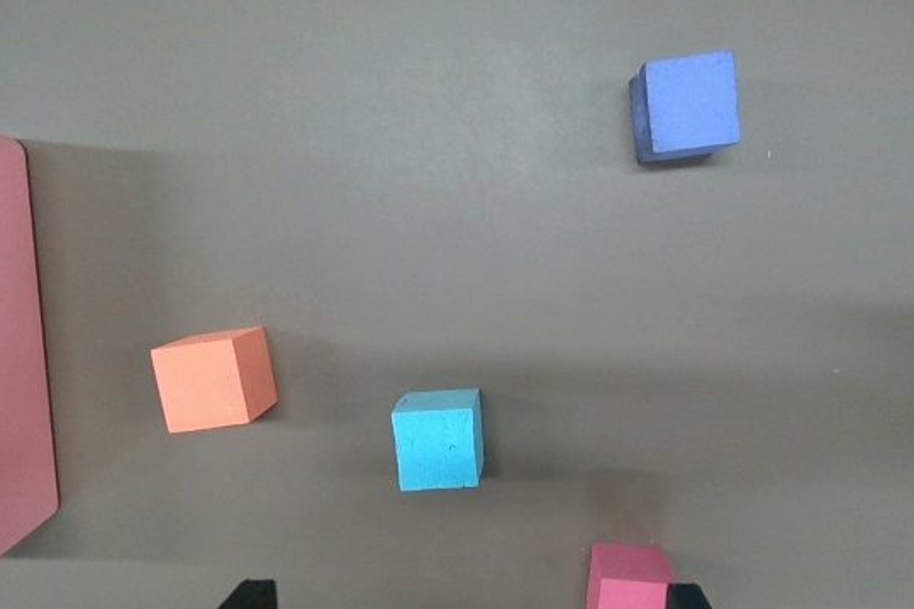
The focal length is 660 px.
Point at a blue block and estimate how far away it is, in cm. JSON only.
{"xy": [436, 423], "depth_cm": 46.8}
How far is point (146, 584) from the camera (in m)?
0.558
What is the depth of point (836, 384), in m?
0.525
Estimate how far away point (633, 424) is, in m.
0.532
